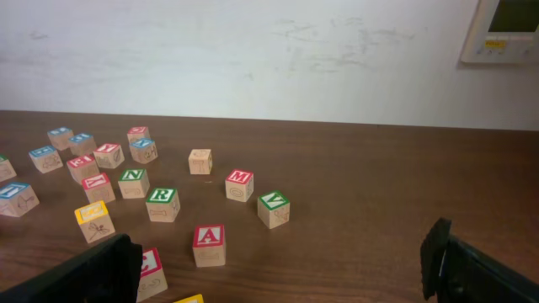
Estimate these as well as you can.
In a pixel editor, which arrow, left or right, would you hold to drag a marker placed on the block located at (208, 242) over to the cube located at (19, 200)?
Left.

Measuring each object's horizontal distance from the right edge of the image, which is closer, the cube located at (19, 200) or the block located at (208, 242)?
The block.

